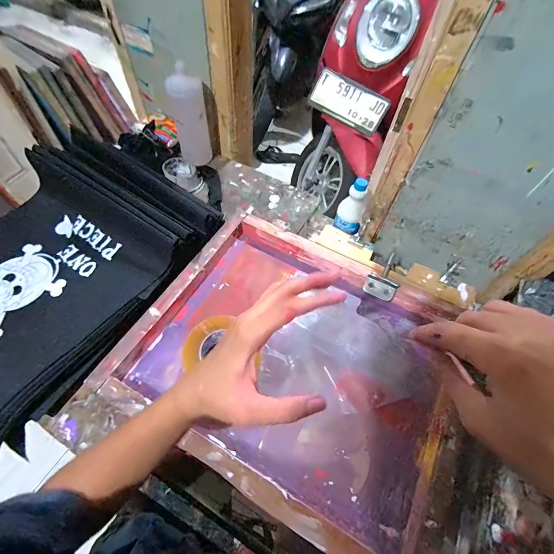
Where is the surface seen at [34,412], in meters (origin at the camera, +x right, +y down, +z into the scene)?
(-0.368, 0.206, 0.464)

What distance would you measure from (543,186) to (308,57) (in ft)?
4.64

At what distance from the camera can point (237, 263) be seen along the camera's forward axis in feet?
2.19

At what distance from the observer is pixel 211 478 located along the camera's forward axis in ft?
1.51

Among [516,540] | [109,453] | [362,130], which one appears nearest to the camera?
[109,453]

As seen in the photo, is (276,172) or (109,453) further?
(276,172)

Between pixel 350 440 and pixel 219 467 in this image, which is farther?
pixel 350 440

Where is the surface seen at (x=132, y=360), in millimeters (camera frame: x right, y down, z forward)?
(-248, 144, 525)

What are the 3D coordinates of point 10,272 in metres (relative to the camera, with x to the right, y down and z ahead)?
(-0.485, -0.008, 0.556)

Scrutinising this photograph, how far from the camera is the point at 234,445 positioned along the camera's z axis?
18.88 inches

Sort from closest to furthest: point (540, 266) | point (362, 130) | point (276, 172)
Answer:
point (540, 266) → point (362, 130) → point (276, 172)

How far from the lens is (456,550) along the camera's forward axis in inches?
16.85

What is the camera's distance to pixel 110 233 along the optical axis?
24.10 inches

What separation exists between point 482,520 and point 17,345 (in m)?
0.76

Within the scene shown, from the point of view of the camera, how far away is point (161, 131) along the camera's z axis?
2.613 ft

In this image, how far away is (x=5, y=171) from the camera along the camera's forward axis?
1.27 m

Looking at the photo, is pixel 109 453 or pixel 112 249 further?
pixel 112 249

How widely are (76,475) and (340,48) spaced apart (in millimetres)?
1354

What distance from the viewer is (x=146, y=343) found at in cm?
54.7

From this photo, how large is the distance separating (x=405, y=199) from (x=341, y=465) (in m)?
0.55

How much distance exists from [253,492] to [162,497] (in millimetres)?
140

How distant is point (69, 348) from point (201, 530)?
33.8 cm

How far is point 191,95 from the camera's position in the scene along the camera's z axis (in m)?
0.67
